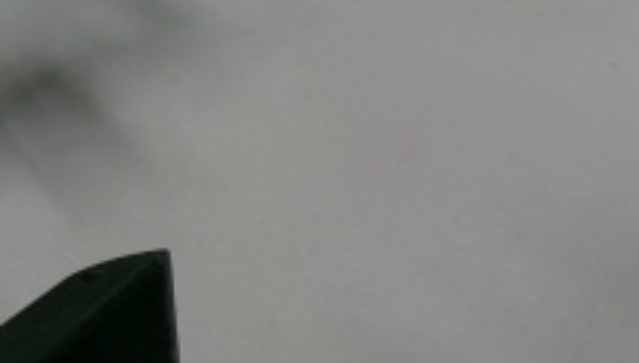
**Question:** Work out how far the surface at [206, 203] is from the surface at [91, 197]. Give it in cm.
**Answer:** That's roughly 6.4 centimeters.

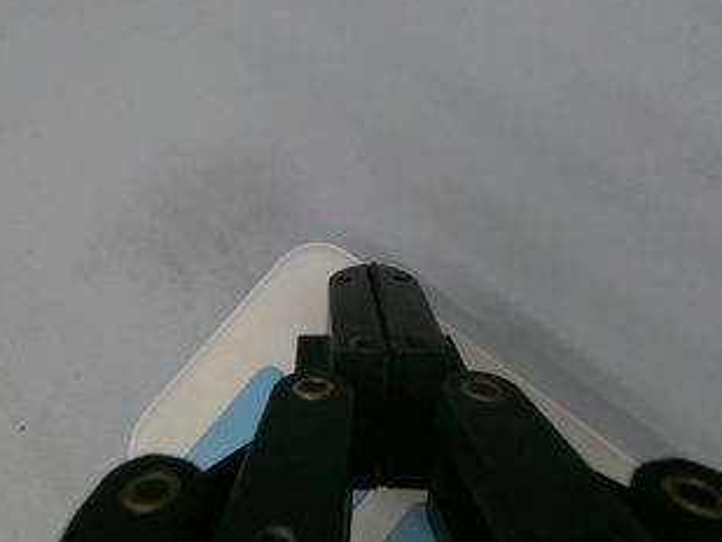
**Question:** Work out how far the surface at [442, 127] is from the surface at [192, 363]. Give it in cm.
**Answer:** That's roughly 10.3 centimeters.

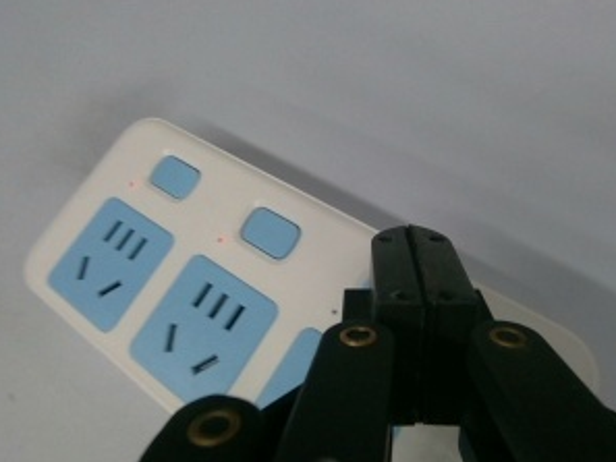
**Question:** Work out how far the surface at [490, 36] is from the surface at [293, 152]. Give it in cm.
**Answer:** That's roughly 8.7 centimeters.

